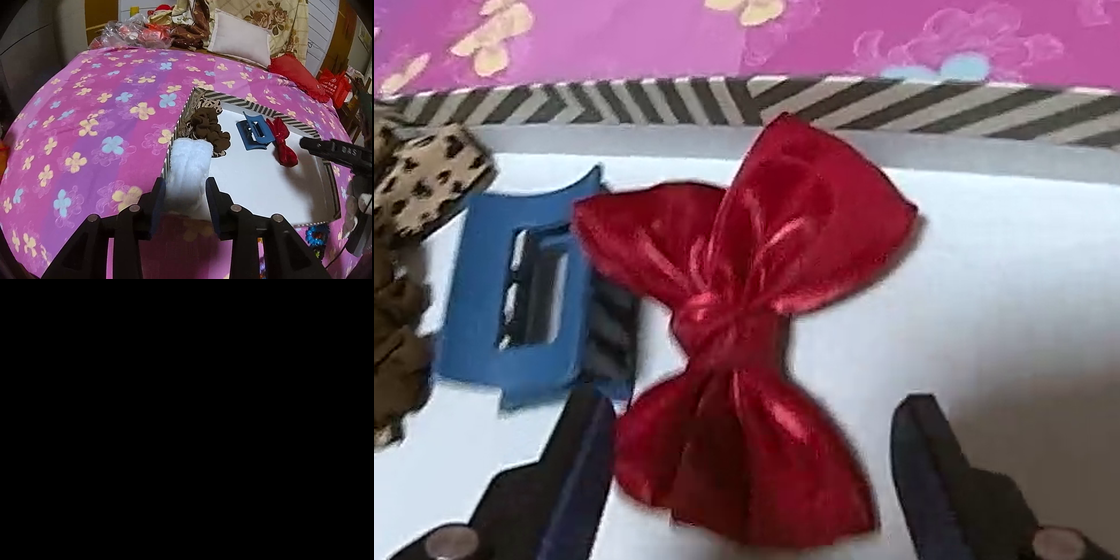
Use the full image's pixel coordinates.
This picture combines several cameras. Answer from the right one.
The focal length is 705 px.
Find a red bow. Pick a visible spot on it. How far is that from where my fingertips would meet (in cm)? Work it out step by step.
Where the fingertips would meet: at (751, 422), depth ≈ 12.9 cm
Red bow: at (756, 327), depth ≈ 16.7 cm
Forward = object depth - fingertip depth = 16.7 - 12.9 = 3.8 cm
Right of the fingertips ≈ 0.1 cm
Down from the fingertips ≈ -1.3 cm
Distance = √(forward² + right² + down²) = √(3.8² + 0.1² + (-1.3)²) = 4.0 cm
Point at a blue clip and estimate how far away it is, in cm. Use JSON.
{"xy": [520, 293], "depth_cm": 19.0}
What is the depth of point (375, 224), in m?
0.23
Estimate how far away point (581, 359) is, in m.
0.17
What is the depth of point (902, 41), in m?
0.22
